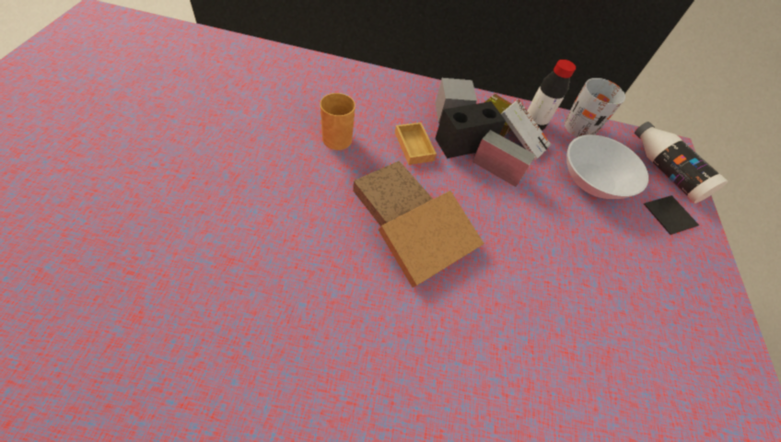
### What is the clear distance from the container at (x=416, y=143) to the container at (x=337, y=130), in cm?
7.5 centimetres.

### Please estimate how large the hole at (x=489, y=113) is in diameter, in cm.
2.4 centimetres.

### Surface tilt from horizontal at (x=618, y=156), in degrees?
59 deg.

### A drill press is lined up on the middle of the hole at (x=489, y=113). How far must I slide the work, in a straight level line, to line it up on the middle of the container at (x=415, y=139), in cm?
11.6 centimetres.

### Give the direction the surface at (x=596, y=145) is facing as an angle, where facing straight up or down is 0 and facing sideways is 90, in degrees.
62 deg.

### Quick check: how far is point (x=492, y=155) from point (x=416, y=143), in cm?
12.7 centimetres.

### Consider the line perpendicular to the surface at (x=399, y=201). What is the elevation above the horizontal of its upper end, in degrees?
90 deg.

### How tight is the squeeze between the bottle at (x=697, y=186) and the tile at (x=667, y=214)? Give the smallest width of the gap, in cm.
1.9 centimetres.

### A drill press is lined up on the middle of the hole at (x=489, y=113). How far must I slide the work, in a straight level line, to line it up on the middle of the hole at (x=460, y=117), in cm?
5.3 centimetres.

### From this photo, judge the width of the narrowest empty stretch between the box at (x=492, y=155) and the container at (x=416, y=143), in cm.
6.5 centimetres.

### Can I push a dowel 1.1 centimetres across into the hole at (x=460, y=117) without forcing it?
Yes.

